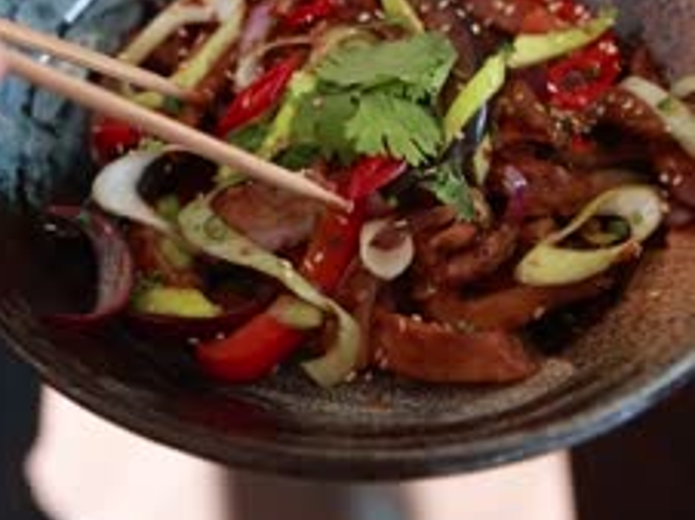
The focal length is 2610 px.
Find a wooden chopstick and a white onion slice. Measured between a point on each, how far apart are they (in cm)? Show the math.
Wooden chopstick: at (170, 130), depth ≈ 79.7 cm
White onion slice: at (604, 256), depth ≈ 82.5 cm
Offset in the image plane ≈ 14.2 cm
Depth offset = 82.5 − 79.7 = 2.8 cm
Straight-line distance = √(offset in the image plane² + depth offset²) = √(14.2² + 2.8²) = 14.5 cm
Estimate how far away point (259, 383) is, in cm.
81.1
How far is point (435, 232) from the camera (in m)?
0.83
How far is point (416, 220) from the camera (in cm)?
83.7
